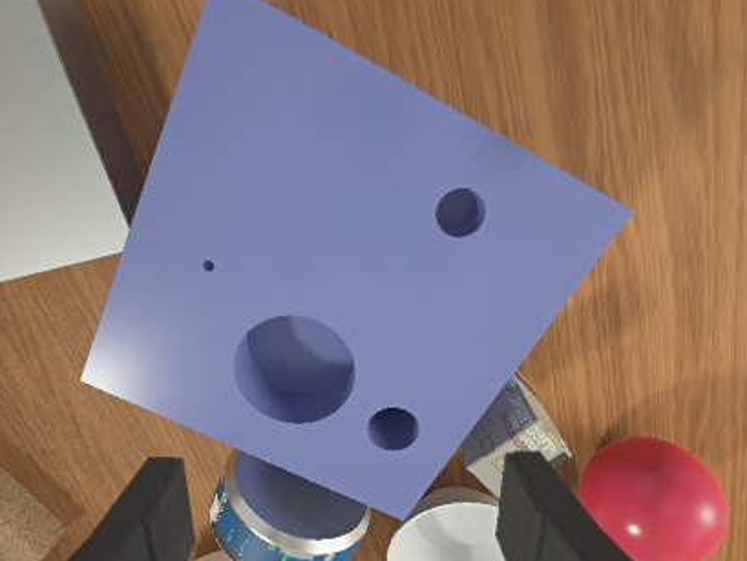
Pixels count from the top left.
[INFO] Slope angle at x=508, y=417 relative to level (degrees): 90°
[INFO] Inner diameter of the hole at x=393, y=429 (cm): 2 centimeters
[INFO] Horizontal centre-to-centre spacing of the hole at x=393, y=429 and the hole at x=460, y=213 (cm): 10 centimeters
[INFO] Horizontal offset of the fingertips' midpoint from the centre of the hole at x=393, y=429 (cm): 5 centimeters
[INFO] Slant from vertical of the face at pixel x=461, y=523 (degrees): 90°
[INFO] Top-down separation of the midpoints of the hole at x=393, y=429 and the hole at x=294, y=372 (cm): 5 centimeters
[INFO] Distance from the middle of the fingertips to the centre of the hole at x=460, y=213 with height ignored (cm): 6 centimeters
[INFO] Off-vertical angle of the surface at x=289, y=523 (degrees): 1°
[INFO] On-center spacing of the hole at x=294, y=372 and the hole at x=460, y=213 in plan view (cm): 9 centimeters
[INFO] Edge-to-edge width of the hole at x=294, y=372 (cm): 5 centimeters
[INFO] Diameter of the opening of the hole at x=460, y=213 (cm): 2 centimeters
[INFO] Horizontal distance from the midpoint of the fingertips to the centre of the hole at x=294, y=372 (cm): 3 centimeters
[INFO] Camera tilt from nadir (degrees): 18°
